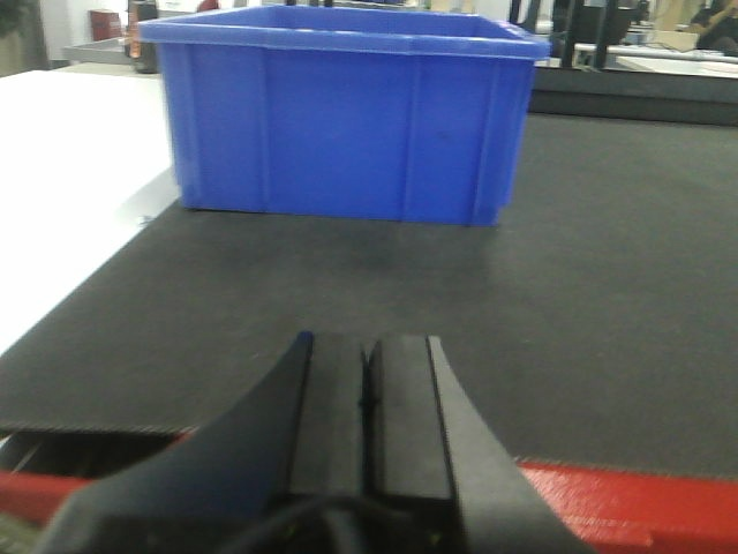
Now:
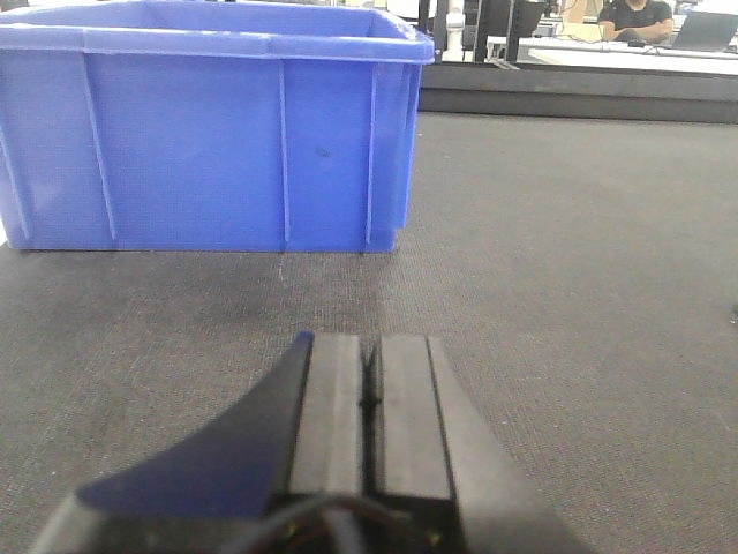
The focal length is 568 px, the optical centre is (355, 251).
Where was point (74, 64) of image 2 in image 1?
[254, 57]
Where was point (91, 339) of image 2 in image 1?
[261, 273]
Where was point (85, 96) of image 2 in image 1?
[259, 83]
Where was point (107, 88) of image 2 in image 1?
[276, 77]
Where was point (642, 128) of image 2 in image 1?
[734, 134]
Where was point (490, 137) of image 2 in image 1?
[581, 136]
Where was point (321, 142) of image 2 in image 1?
[443, 127]
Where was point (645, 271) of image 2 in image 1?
[729, 255]
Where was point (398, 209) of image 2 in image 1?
[503, 189]
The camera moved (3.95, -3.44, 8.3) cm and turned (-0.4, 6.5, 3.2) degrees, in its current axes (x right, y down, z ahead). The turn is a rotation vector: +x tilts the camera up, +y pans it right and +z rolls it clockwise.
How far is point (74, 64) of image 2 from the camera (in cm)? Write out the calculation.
Match in image 1: (254, 57)
Lens distortion: small
Without the rotation = (254, 57) rotated by (0.4, -6.5, -3.2) degrees = (174, 55)
Parallax in x = 174 - 74 = 100 px
Pixels from centre = 174 - 355 = -181 px
Depth = (focal length · move right - pixels from centre · move ahead) / parallax = (568 · 3.95 - (-181) · 8.3) / 100 = (2243.6 - (-1502.3)) / 100 = 3745.9 / 100 = 37.5 cm
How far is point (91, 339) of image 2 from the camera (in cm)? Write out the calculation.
Match in image 1: (261, 273)
Lens distortion: small
Without the rotation = (261, 273) rotated by (0.4, -6.5, -3.2) degrees = (195, 277)
Parallax in x = 195 - 91 = 104 px
Pixels from centre = 195 - 355 = -160 px
Depth = (focal length · move right - pixels from centre · move ahead) / parallax = (568 · 3.95 - (-160) · 8.3) / 104 = (2243.6 - (-1328)) / 104 = 3571.6 / 104 = 34.3 cm
